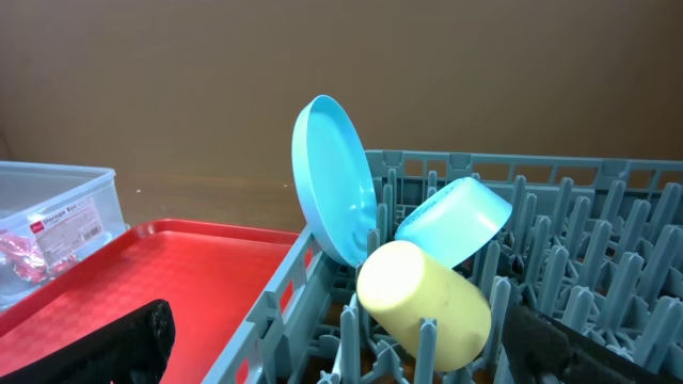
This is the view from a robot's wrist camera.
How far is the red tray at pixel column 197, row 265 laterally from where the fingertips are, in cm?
The horizontal offset in the image from the tool tip to the red tray at pixel column 197, row 265 is 18.2 centimeters left.
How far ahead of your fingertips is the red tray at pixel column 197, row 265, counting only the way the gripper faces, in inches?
Looking down the gripper's axis, the fingertips are behind the red tray at pixel column 197, row 265 by 11.4 inches.
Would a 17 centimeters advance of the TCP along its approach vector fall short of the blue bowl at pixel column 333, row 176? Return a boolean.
True
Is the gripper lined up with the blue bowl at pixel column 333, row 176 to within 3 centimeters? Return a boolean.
False
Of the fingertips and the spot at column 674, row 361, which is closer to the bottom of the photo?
The spot at column 674, row 361 is nearer the bottom of the photo than the fingertips.
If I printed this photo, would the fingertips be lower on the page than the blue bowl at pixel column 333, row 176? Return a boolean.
True.
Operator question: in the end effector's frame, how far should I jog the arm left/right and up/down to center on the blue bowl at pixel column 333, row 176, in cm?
The sideways and vertical offset from the gripper's axis to the blue bowl at pixel column 333, row 176 is 0.8 centimeters left and 8.3 centimeters down.
